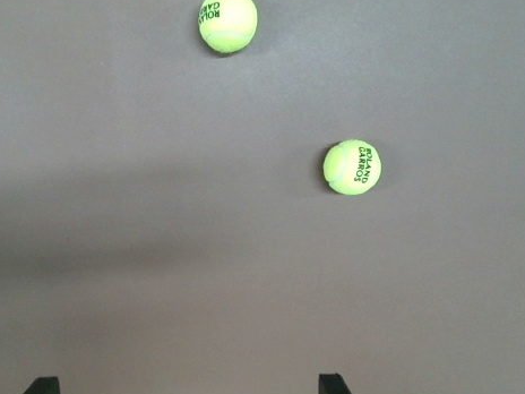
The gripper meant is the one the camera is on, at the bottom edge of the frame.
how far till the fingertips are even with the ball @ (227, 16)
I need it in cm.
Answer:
34.3 cm
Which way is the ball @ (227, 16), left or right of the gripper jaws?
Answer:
Right
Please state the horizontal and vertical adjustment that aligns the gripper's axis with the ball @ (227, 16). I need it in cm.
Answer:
Right 2.4 cm; up 24.7 cm
